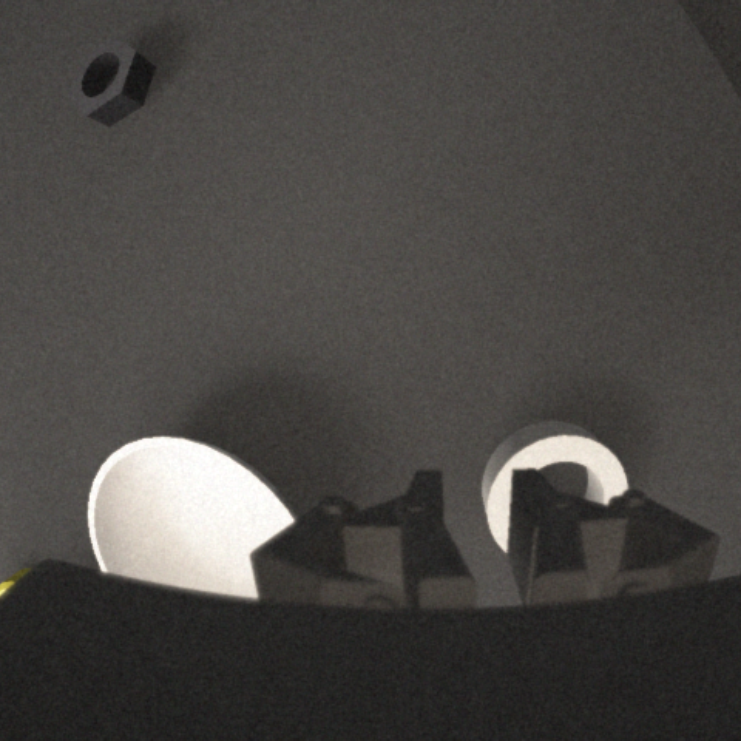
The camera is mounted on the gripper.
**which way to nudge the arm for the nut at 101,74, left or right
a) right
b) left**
b

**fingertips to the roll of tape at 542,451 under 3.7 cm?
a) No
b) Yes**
a

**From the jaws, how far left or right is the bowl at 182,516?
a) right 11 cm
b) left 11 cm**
b

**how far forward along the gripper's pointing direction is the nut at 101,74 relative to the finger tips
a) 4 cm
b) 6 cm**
b

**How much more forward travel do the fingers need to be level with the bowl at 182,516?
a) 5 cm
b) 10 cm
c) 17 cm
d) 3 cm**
a

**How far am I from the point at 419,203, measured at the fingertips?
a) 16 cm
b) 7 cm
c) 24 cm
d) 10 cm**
d

